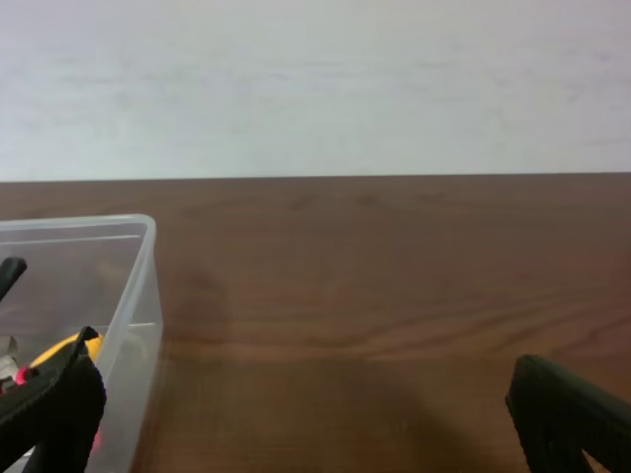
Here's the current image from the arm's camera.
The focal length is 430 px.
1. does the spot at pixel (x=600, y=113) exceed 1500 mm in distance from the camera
no
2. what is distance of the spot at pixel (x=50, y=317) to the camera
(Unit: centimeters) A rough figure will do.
I'd estimate 34 cm.
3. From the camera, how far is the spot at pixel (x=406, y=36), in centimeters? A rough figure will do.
Roughly 53 cm from the viewpoint.
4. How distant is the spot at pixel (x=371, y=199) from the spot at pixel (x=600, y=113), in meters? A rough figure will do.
My estimate is 0.34 m.
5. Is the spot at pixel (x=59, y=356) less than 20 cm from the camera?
no
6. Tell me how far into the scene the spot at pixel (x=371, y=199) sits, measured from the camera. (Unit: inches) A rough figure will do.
Estimated at 22 in.
